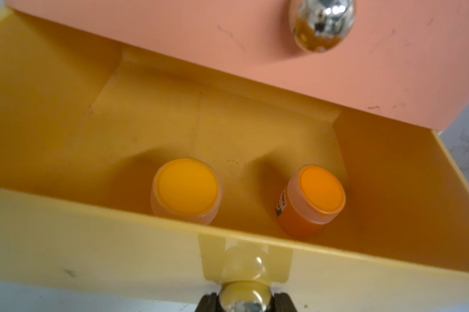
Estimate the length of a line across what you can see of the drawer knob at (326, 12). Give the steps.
Real size ≈ 2.1 cm
Endpoints: (289, 12), (355, 12)
Apparent size = 355 - 289 = 66 px
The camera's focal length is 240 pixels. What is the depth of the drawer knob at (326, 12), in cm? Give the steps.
Depth = focal length · real size / apparent size = 240 · 2.1 / 66 = 7.6 cm
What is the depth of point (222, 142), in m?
0.178
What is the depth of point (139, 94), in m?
0.175
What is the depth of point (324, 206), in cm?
14.1
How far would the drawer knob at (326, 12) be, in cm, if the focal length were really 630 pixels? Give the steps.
Depth = focal length · real size / apparent size = 630 · 2.1 / 66 = 20.0 cm
